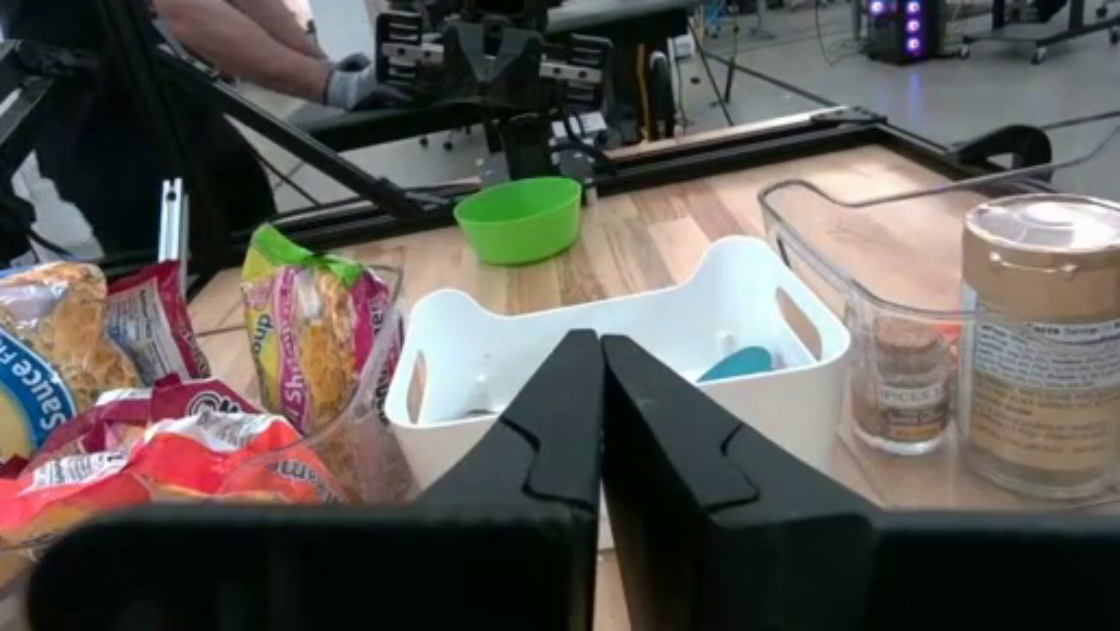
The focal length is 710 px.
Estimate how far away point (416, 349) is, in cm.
36.3
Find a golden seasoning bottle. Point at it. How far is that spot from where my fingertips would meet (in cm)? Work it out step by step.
Where the fingertips would meet: at (602, 362), depth ≈ 10.9 cm
Golden seasoning bottle: at (1044, 349), depth ≈ 26.3 cm
Forward = object depth - fingertip depth = 26.3 - 10.9 = 15.4 cm
Right of the fingertips ≈ 18.2 cm
Down from the fingertips ≈ 2.2 cm
Straight-line distance = √(forward² + right² + down²) = √(15.4² + 18.2² + 2.2²) = 23.9 cm
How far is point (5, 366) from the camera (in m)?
0.303
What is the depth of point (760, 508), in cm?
5.7
